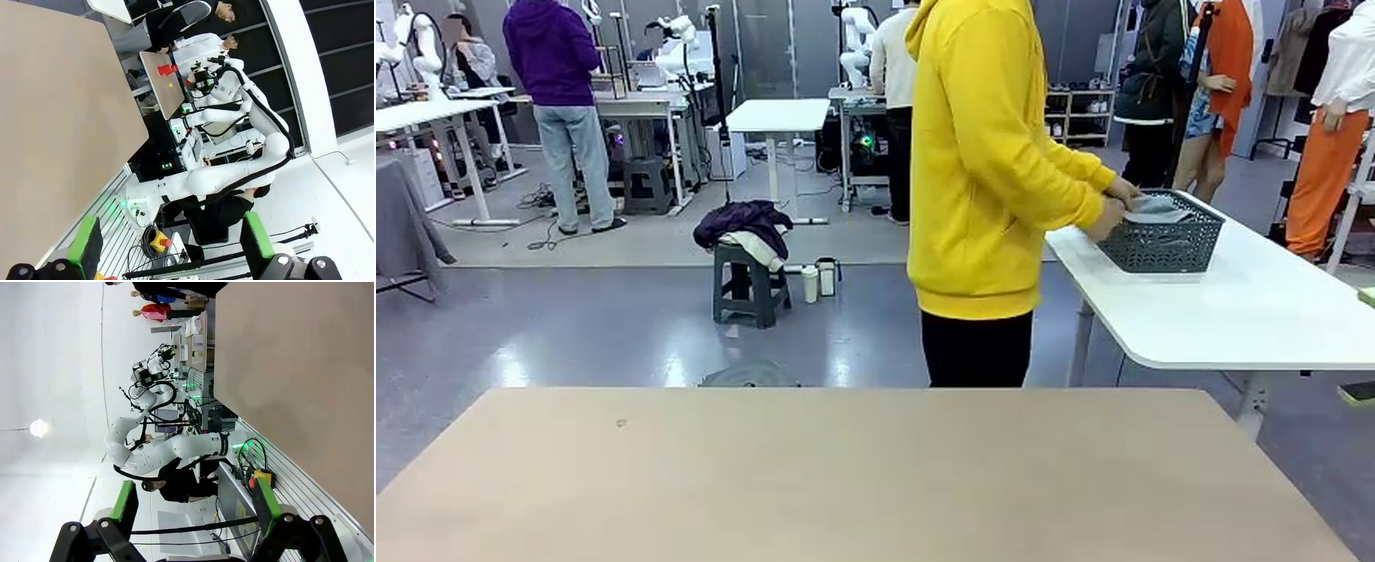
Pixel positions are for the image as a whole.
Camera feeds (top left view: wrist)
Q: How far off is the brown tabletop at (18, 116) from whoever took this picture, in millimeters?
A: The brown tabletop at (18, 116) sits about 461 mm away.
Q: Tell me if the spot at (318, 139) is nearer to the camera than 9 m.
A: yep
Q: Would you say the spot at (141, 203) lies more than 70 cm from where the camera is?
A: yep
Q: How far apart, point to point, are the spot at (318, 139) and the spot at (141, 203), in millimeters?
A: The distance is about 3822 mm.
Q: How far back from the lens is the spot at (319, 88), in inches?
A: It's 146.7 in away.
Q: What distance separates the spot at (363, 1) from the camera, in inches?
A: I'd estimate 125.3 in.
